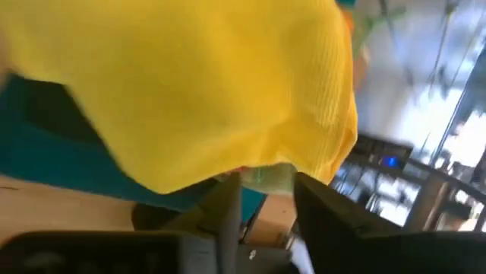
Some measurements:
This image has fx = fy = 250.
Measured only along the gripper's pointing direction, how far away from the fingertips is the yellow towel @ <190, 90>? (in m)
approximately 0.017 meters

How far left or right should I steer the arm to line up with the teal bin @ <45, 159>? (in m)
left by 0.115 meters

Tell me the horizontal and vertical moves to align the end effector with the yellow towel @ <190, 90>. (in m)
left by 0.035 meters, up by 0.036 meters

If I'm looking through this camera, how far away is the teal bin @ <45, 159>? (in m)
approximately 0.128 meters

